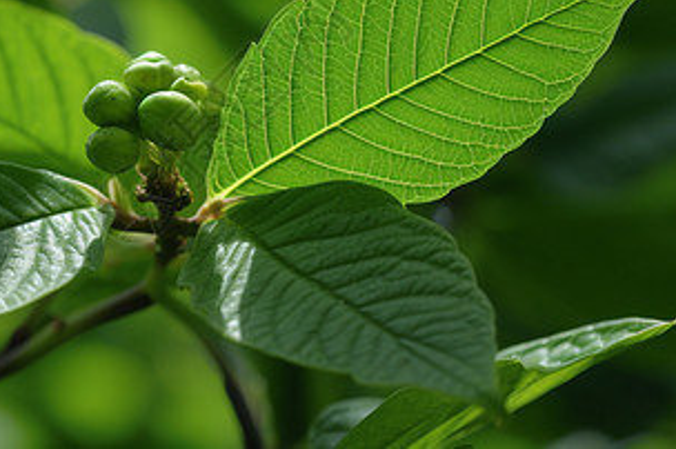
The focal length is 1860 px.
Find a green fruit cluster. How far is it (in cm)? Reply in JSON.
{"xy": [145, 112], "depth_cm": 28.5}
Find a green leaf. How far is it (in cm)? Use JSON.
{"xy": [414, 70], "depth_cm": 28.2}
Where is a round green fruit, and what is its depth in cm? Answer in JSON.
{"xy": [170, 121], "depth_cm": 28.5}
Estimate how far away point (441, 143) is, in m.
0.284
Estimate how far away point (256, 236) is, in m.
0.275
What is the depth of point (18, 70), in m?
0.336
